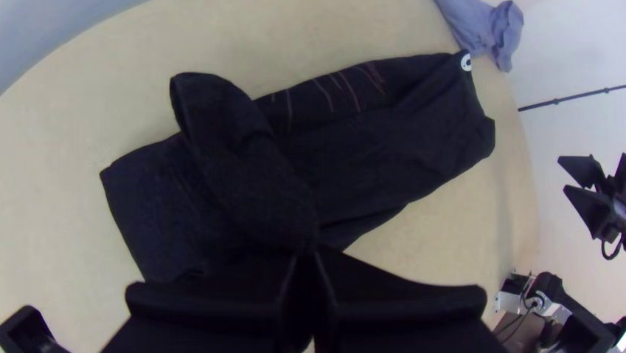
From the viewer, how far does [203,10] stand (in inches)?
8.51

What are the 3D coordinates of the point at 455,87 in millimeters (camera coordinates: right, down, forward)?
(190, -119, 286)

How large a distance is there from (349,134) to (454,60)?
212 mm

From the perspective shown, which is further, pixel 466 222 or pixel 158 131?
pixel 466 222

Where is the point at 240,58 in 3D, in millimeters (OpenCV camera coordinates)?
(-72, -119, 230)

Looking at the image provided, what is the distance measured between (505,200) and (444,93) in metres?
0.29

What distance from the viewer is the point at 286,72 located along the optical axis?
247mm

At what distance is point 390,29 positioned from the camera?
0.31 metres

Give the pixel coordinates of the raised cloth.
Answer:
(248,162)

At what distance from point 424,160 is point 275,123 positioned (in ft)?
0.56

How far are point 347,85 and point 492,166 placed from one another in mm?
336

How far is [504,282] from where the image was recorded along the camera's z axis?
403 millimetres

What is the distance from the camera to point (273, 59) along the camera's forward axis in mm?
243

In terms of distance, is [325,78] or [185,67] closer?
[185,67]

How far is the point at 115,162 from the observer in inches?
6.82

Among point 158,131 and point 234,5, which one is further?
point 234,5

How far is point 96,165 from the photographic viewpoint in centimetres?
17.1

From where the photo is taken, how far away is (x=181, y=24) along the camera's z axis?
0.678 ft
